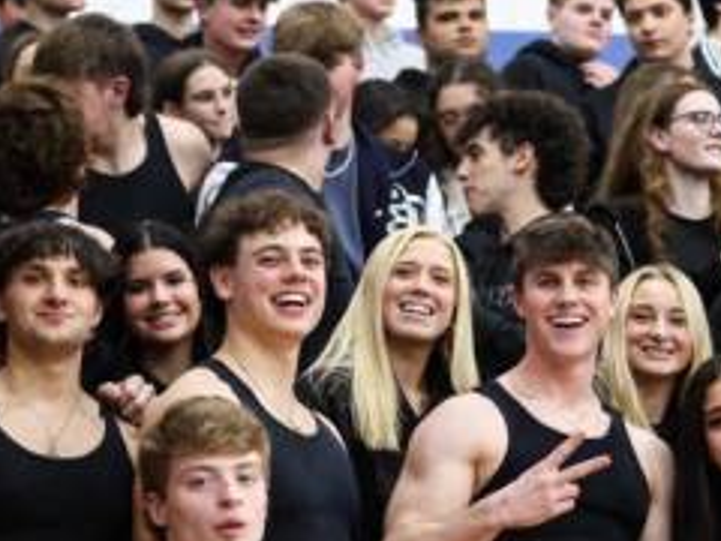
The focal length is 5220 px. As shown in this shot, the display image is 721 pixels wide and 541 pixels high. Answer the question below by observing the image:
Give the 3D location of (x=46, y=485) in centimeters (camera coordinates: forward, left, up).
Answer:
(911, 55, -37)

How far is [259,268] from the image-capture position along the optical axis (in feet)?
31.7

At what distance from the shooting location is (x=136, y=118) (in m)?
11.9

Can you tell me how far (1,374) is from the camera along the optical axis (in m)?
9.45

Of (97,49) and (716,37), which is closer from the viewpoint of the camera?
(97,49)

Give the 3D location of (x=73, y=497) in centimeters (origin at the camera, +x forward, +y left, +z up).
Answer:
(915, 50, -40)

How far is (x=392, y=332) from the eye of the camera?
10.3m

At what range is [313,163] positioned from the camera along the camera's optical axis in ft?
36.9

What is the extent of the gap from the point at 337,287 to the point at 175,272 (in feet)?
2.64

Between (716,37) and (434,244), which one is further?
(716,37)

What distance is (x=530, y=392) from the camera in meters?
10.1

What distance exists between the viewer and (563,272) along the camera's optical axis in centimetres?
1003

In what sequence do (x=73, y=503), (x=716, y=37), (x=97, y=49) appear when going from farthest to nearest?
(x=716, y=37) → (x=97, y=49) → (x=73, y=503)

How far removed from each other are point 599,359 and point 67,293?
1.61 meters

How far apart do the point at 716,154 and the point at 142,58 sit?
1364 millimetres

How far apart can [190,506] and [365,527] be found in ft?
4.40

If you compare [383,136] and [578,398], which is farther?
[383,136]

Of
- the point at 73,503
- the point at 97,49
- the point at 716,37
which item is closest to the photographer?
the point at 73,503

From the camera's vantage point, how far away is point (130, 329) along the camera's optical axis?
10.3 metres

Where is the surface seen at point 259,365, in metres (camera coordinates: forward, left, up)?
(9.62, 0.19, -0.17)

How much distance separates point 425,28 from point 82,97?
420 centimetres

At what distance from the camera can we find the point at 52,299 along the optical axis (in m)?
9.45

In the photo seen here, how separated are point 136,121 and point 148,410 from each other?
2620mm
